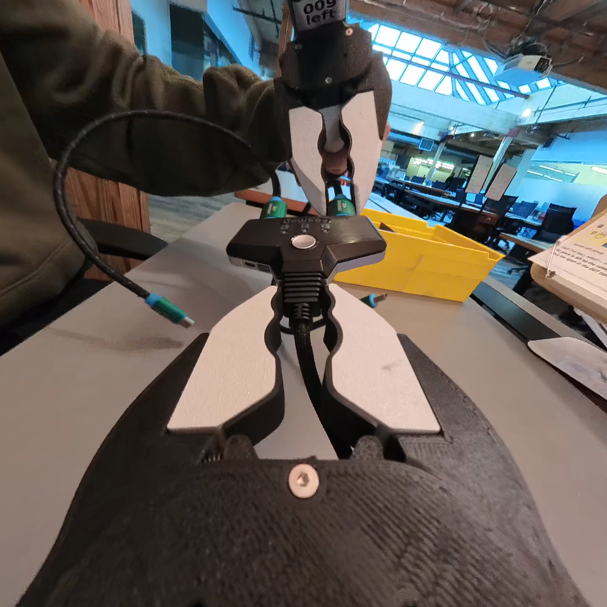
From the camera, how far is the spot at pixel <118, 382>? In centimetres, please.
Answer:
19.2 cm
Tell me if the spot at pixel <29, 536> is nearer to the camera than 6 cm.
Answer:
No
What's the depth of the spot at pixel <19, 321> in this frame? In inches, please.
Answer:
9.5 in
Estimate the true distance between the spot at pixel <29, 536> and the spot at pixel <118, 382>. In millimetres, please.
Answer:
90 mm
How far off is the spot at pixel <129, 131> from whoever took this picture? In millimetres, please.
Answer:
301 mm
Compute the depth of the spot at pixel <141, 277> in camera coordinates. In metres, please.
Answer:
0.322 m
